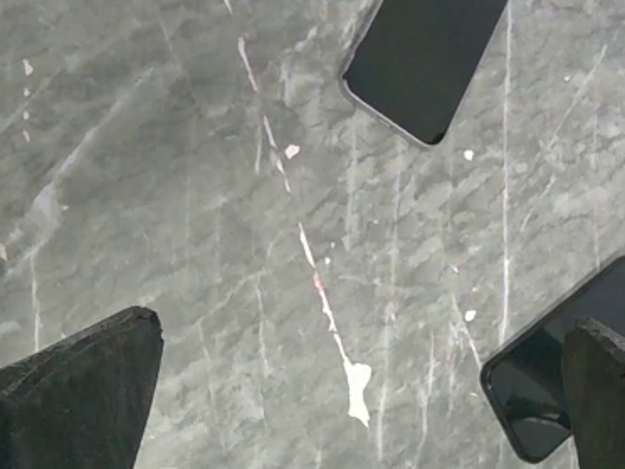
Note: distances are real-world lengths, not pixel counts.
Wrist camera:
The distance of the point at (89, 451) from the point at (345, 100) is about 12.0 inches.
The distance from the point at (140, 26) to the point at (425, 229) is 7.3 inches.
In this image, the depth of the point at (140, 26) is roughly 14.1 inches.
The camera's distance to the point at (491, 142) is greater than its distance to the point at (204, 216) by 2.8 inches.
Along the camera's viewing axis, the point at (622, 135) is 18.9 inches out.
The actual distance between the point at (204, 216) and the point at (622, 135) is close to 11.6 inches.
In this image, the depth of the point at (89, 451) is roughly 4.7 inches.
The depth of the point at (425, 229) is 16.3 inches.
